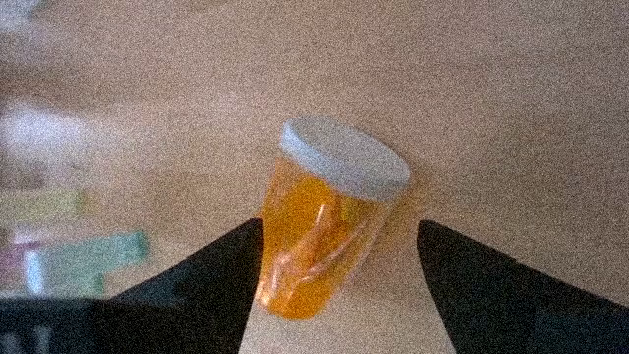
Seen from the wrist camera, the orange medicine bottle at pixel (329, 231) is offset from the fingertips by 0.5 cm left.
